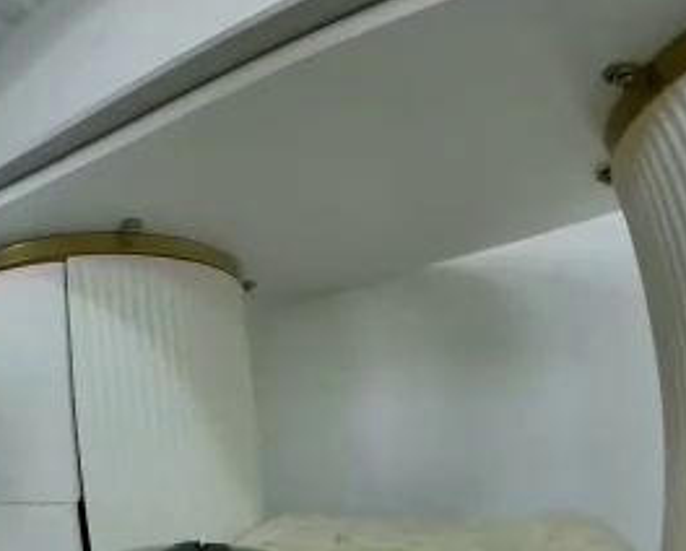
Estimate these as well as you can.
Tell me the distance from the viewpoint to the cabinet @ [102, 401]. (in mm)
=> It's about 282 mm away.
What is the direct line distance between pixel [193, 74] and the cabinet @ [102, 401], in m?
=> 0.268 m or so.
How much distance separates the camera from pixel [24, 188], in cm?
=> It's roughly 23.5 cm from the lens.
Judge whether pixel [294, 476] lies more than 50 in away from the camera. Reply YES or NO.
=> NO
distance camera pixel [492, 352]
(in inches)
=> I'd say 25.3 in.
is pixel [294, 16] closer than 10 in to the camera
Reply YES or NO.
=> YES
